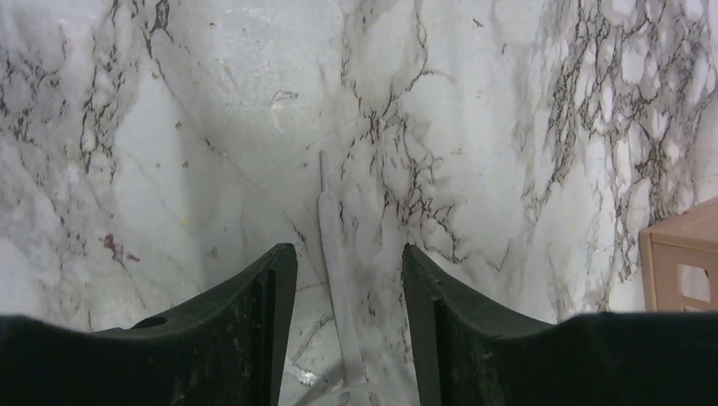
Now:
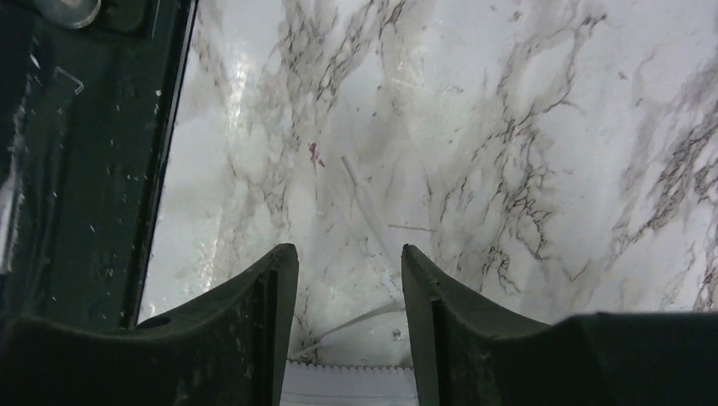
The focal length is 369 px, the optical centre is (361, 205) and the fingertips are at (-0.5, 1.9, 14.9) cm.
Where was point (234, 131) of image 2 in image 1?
out of view
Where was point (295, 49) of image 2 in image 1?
[14, 106]
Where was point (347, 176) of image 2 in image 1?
[179, 260]
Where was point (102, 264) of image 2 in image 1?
out of view
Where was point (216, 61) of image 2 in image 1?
out of view
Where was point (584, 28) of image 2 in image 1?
out of view
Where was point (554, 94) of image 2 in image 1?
[411, 66]
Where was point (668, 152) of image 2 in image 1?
[548, 95]
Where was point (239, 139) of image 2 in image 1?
out of view
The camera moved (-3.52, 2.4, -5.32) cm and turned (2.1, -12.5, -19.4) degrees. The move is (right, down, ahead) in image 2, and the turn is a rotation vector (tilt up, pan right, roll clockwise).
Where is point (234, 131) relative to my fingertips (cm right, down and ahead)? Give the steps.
Same point in image 1: out of view, so can't triangulate
Estimated depth ≈ 19.8 cm
Right of the camera = (x - centre x) × depth / focal length = (234 - 361) × 19.8 / 369 = -6.8 cm
Down from the camera = (y - centre y) × depth / focal length = (131 - 205) × 19.8 / 369 = -4.0 cm
Offset = (right, down, depth) - fingertips = (-6.8, -4.0, 19.8) - (-0.5, 1.9, 14.9) = (-6.3, -5.9, 4.9) cm
Between the fingers? no
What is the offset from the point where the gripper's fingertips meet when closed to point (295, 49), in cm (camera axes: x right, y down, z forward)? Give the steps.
Same point in image 1: (14, 106)
Lens distortion: small
Corrected for the turn = (14, 106) rotated by (-2.1, 12.5, 19.4) degrees = (183, 53)
Shift in x = 183 - 295 = -112 px
Pixels from centre = 183 - 361 = -178 px
Depth = (focal length × move right - pixels from centre × move ahead) / shift = (369 × (-3.52) - (-178) × (-5.32)) / (-112) = (-1298.88 - 946.96) / (-112) = -2245.84 / (-112) = 20.1 cm
Right of the camera = (x - centre x) × depth / focal length = (295 - 361) × 20.1 / 369 = -3.6 cm
Down from the camera = (y - centre y) × depth / focal length = (49 - 205) × 20.1 / 369 = -8.5 cm
Offset = (right, down, depth) - fingertips = (-3.6, -8.5, 20.1) - (-0.5, 1.9, 14.9) = (-3.1, -10.4, 5.2) cm
Between the fingers? no
